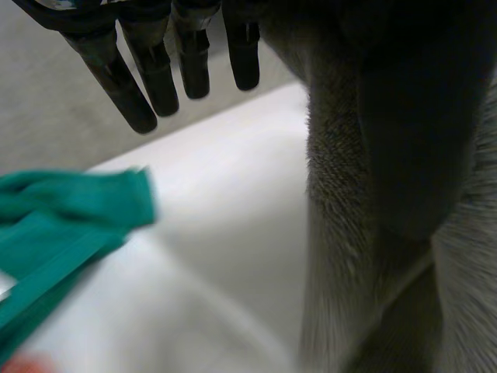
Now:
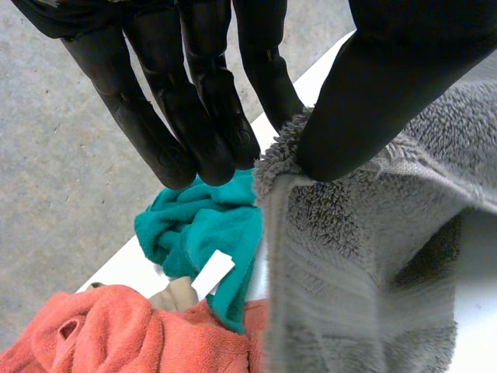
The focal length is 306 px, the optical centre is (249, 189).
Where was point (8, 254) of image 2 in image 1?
out of view
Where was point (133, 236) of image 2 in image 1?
out of view
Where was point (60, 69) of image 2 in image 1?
out of view
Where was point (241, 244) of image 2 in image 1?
[39, 271]
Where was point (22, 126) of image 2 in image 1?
out of view
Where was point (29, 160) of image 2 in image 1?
out of view
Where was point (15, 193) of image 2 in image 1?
out of view
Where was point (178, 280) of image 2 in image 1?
out of view
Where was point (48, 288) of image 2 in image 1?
out of view
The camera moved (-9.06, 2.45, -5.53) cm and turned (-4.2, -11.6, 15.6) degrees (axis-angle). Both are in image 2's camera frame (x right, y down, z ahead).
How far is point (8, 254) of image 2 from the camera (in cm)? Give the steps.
Match in image 1: out of view, so can't triangulate
Depth by eye ≈ 55.8 cm
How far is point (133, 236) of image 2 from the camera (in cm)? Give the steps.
Match in image 1: out of view, so can't triangulate
Depth by eye ≈ 67.2 cm
